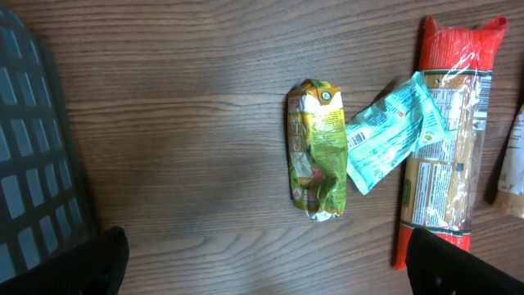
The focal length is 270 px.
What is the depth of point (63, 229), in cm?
21.4
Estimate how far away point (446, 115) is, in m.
0.29
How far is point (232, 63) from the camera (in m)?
0.29
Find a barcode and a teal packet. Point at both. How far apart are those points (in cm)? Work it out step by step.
Barcode: pixel (481, 113), depth ≈ 29.1 cm
Teal packet: pixel (399, 125), depth ≈ 29.5 cm
Difference across the image ≈ 9.1 cm
Depth difference = 29.5 − 29.1 = 0.4 cm
Straight-line distance = √(difference across the image² + depth difference²) = √(9.1² + 0.4²) = 9.1 cm
